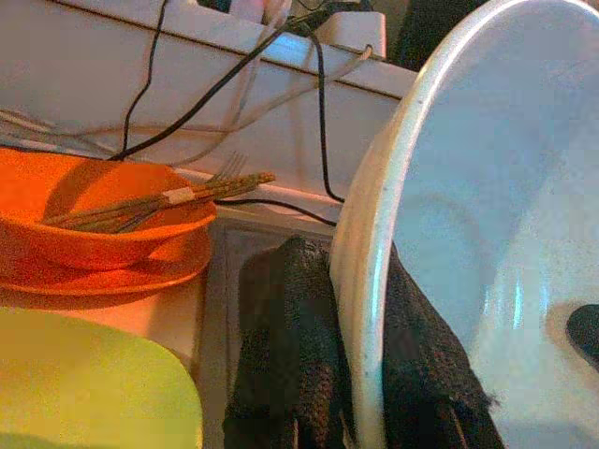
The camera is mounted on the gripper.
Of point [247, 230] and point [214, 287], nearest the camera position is point [214, 287].
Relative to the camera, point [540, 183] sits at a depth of 0.144 m.
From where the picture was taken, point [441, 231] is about 0.138 m away.
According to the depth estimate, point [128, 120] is 0.439 m from the camera.
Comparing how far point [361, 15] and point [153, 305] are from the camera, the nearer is point [153, 305].
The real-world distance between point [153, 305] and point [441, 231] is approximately 0.239 m.
